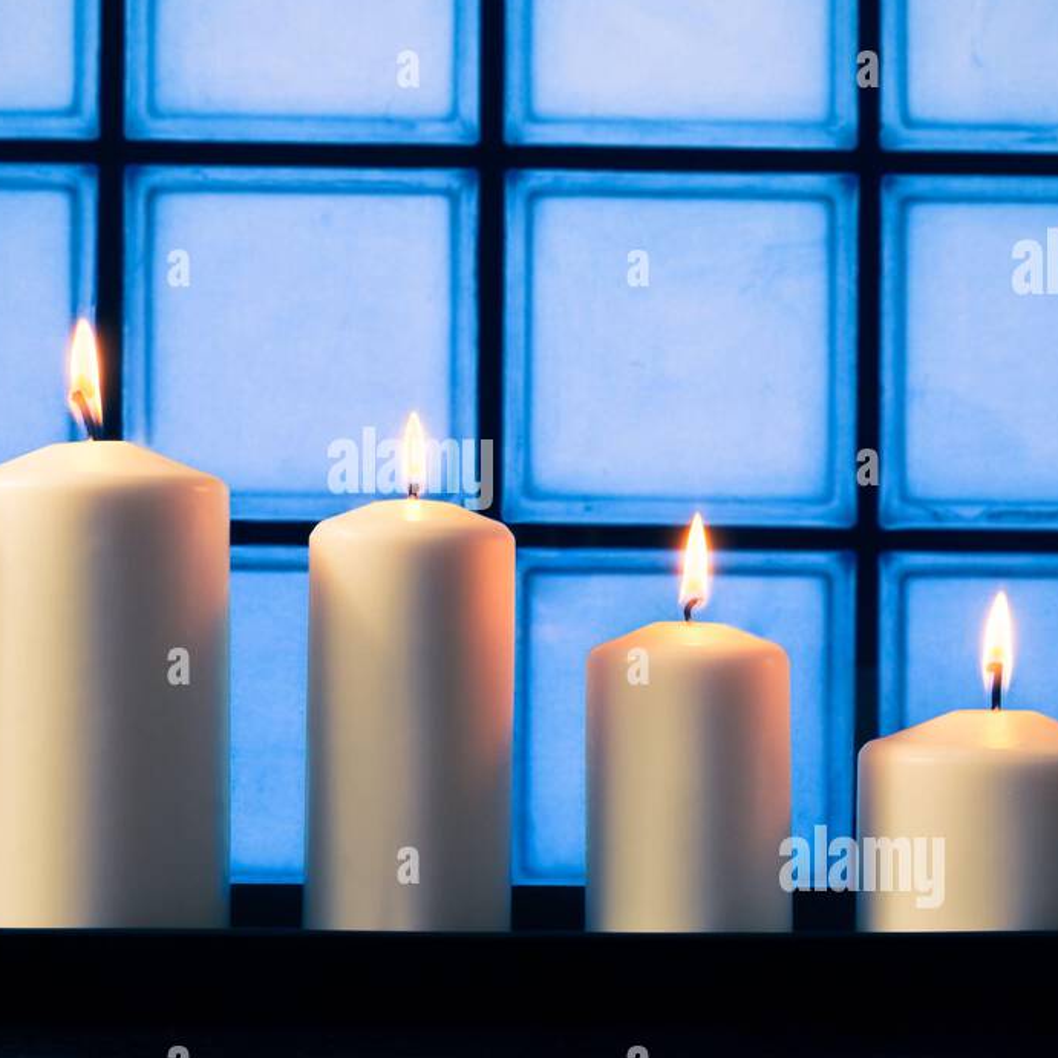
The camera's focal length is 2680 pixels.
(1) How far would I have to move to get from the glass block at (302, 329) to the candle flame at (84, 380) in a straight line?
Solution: 24.1 cm.
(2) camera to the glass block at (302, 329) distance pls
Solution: 126.9 cm.
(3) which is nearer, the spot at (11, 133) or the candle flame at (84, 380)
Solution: The candle flame at (84, 380).
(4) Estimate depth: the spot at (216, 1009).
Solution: 99.6 cm.
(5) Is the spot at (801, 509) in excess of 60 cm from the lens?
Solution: Yes.
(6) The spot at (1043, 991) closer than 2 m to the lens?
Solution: Yes.
